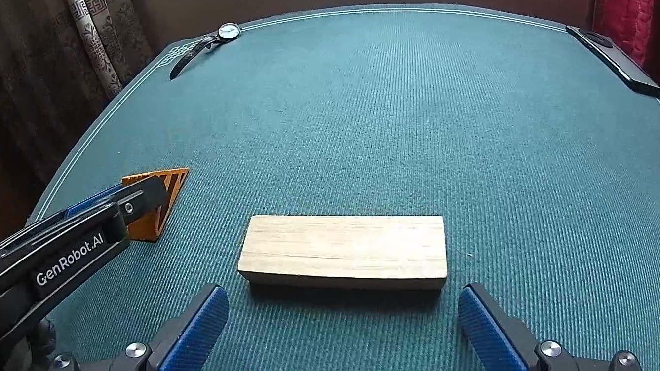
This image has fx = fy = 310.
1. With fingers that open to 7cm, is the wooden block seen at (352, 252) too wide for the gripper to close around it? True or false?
false
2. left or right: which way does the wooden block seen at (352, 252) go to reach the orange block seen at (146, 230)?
left
